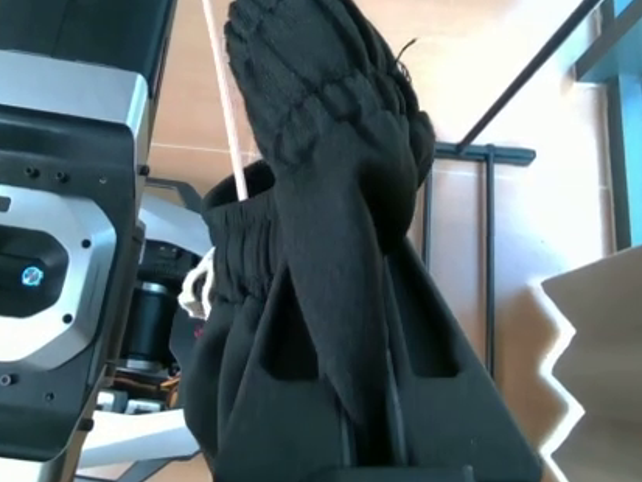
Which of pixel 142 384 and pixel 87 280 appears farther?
pixel 142 384

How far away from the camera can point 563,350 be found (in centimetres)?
120.2

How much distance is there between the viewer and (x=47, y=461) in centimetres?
35.8

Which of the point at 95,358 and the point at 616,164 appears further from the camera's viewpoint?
the point at 616,164

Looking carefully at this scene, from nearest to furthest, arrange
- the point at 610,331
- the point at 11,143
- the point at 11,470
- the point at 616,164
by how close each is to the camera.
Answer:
the point at 11,470 → the point at 11,143 → the point at 610,331 → the point at 616,164

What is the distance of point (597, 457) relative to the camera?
0.98m

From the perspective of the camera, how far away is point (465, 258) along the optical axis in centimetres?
126.9

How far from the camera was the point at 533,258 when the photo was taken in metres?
1.28

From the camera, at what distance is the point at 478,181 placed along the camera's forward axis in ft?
4.34

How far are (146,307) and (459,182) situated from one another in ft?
2.73

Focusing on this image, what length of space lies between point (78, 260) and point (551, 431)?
45.34 inches

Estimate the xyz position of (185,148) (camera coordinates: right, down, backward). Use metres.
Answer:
(-0.354, -0.242, -1.301)

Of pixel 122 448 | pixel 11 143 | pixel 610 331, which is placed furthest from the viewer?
pixel 610 331

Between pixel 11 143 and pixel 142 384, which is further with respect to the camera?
pixel 142 384

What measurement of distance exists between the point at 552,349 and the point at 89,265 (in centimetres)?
113.8

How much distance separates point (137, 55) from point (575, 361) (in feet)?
3.55

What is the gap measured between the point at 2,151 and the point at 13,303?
0.14 metres

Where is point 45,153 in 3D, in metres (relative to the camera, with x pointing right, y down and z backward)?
(-0.240, -0.077, -0.427)

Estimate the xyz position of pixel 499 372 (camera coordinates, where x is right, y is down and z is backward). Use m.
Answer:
(0.427, 0.314, -1.206)

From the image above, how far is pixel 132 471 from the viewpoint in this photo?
0.91 meters

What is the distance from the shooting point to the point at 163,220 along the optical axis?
1013mm

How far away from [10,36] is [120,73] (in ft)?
0.34

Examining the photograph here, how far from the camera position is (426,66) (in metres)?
1.40
